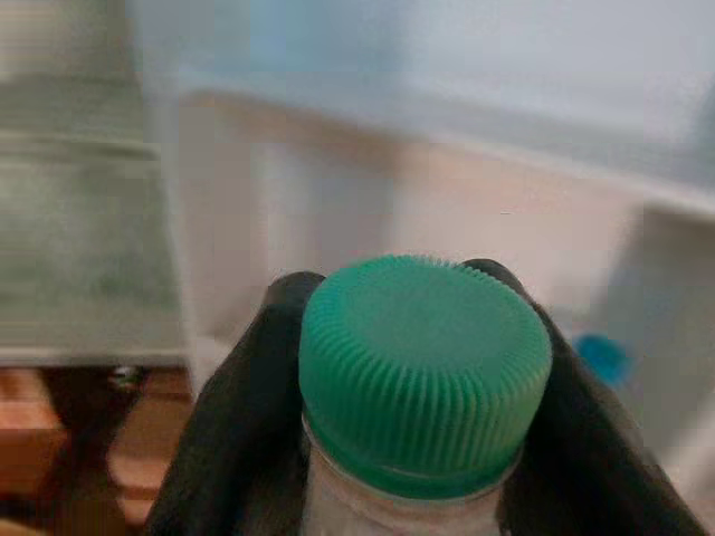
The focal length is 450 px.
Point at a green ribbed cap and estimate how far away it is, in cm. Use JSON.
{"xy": [426, 356], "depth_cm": 5.8}
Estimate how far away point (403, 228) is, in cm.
28.3
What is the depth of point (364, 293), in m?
0.067
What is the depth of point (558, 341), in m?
0.068
